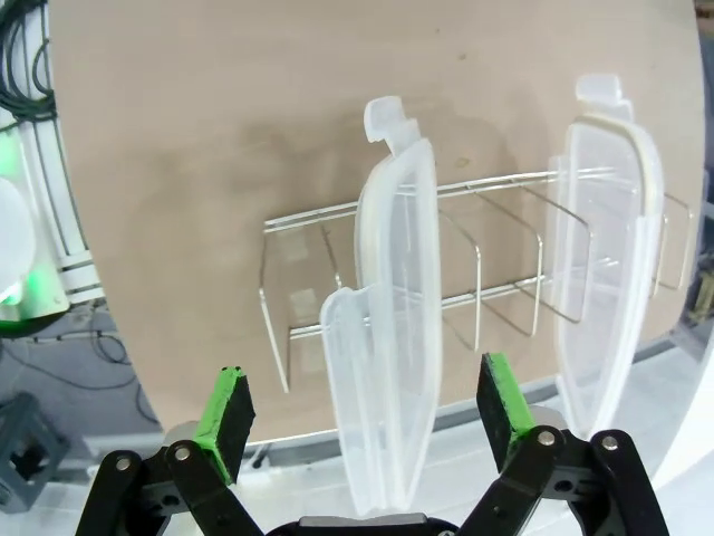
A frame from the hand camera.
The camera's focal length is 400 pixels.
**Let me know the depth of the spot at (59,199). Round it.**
37 cm

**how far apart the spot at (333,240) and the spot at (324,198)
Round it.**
3 cm

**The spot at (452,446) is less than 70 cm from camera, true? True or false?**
false

